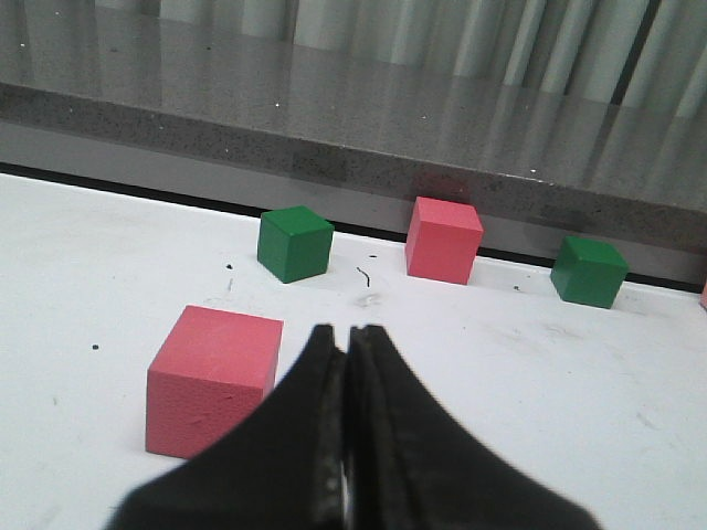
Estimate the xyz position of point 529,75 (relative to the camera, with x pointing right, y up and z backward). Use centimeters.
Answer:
(36.4, 34.2, -113.1)

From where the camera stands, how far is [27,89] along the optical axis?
1.769 ft

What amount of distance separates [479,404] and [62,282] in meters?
0.329

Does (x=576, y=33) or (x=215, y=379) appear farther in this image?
(x=576, y=33)

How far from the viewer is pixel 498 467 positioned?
2.69 inches

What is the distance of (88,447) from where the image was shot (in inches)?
11.69

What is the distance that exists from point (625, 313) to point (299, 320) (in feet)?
1.062

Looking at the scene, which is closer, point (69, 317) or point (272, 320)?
point (272, 320)

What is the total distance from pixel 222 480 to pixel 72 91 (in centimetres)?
58.6

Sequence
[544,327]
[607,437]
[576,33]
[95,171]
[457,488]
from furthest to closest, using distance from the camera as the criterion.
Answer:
[576,33] → [95,171] → [544,327] → [607,437] → [457,488]

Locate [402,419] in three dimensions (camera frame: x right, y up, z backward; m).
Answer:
(0.007, -0.026, -0.081)

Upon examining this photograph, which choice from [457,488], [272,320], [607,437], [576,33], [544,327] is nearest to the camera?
[457,488]

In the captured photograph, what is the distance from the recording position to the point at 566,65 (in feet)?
3.629

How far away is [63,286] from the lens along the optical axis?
0.420m

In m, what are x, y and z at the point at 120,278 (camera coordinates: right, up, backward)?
(-0.189, -0.031, -0.441)

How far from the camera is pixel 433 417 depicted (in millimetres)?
81

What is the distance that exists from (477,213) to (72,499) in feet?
1.420

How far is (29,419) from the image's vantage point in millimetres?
307

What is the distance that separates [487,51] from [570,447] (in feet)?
3.050

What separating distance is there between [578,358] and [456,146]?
27.3 cm

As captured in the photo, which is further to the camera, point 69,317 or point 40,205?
point 40,205

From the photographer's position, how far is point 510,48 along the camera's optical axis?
1102 millimetres

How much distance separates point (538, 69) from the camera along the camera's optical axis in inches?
44.32
